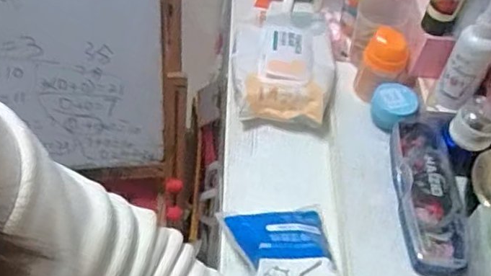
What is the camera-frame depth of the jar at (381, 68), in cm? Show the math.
Opposite edges: (399, 31), (362, 101)
Physical size parallel to the image plane ≈ 9.1 cm
Size in pixels = sqrt((399 - 362)^2 + (101 - 31)^2) = 79 px
Focal length ≈ 560 px
Distance = focal length * physical size / size in pixels = 560 * 9.1 / 79 = 64.5 cm
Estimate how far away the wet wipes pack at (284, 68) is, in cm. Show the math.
Opposite edges: (283, 8), (283, 124)
Physical size parallel to the image plane ≈ 14.4 cm
Size in pixels = 124 - 8 = 116 px
Distance = focal length * physical size / size in pixels = 560 * 14.4 / 116 = 69.5 cm
